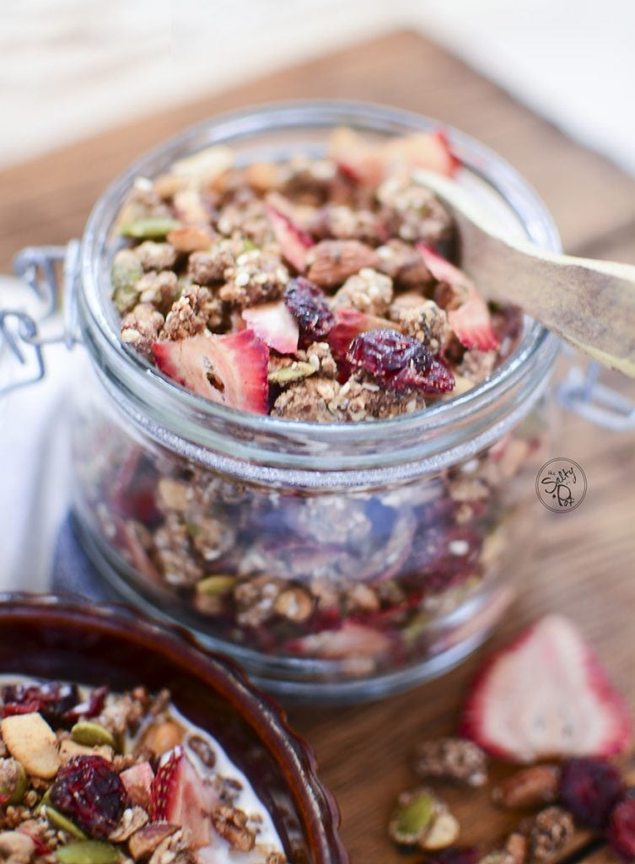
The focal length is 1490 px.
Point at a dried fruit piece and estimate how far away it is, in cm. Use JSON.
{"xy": [219, 368], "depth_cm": 28.1}
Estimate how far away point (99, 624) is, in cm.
29.7
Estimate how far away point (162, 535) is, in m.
0.304
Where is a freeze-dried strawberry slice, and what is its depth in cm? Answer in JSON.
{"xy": [391, 154], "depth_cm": 33.3}
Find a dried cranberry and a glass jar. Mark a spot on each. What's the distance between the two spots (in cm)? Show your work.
Dried cranberry: at (398, 361), depth ≈ 27.6 cm
Glass jar: at (305, 492), depth ≈ 28.7 cm
Gap in the image plane ≈ 3.0 cm
Depth gap = 28.7 - 27.6 = 1.1 cm
Straight-line distance = sqrt(gap in the image plane^2 + depth gap^2) = sqrt(3.0^2 + 1.1^2) = 3.2 cm
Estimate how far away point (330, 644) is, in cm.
31.4
